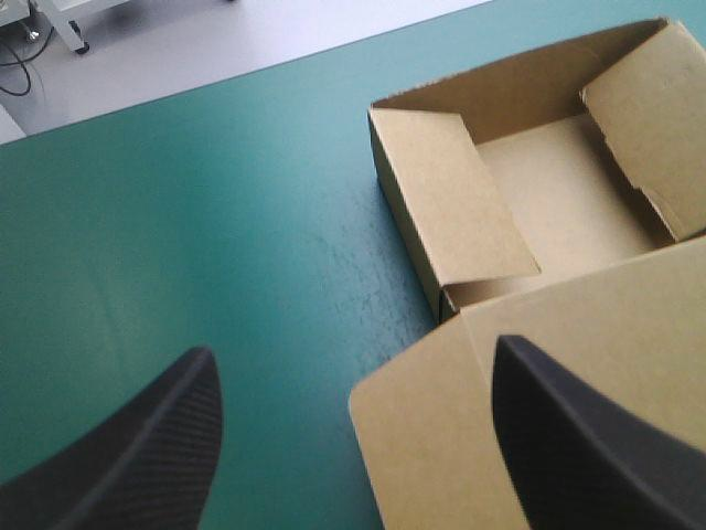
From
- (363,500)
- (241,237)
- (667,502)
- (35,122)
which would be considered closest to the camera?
(667,502)

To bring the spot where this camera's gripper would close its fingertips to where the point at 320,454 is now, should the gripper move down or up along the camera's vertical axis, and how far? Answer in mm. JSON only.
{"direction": "down", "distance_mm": 145}

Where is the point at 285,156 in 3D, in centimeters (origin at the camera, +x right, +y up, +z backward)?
(-6.9, 8.9, -59.2)

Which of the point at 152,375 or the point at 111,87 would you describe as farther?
the point at 111,87

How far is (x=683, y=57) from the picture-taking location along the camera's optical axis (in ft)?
1.50

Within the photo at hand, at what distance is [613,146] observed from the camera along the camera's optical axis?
52.3 centimetres

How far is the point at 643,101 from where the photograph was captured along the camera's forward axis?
0.49 meters

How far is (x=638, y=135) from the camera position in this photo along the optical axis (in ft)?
1.63

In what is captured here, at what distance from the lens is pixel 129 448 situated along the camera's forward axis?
79 millimetres

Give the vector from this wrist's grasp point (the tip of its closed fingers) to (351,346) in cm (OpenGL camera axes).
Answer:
(0.1, -6.5, -36.5)

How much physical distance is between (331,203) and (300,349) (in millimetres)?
154

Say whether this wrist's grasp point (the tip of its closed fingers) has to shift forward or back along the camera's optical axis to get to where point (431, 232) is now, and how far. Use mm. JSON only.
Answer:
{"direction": "forward", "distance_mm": 298}

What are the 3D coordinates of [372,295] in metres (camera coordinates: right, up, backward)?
(0.022, -0.054, -0.506)

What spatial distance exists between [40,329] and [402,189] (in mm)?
374

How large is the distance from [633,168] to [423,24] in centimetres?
30.1

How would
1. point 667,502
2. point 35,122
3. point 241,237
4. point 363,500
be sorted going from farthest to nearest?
point 35,122
point 241,237
point 363,500
point 667,502

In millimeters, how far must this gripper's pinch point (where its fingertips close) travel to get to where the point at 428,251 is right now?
293

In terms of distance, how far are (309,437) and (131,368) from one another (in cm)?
17.8

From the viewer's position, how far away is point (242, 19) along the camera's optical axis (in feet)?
5.44

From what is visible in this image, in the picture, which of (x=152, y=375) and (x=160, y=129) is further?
(x=160, y=129)

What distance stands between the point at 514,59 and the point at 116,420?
1.541 ft

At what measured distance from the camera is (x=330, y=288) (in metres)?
0.51

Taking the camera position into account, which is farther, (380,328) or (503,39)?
(503,39)

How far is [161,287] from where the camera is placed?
0.54 m

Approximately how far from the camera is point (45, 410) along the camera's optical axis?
0.49m

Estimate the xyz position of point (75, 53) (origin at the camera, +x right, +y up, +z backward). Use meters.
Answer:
(-0.817, 0.552, -1.650)

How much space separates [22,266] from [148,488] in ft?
1.87
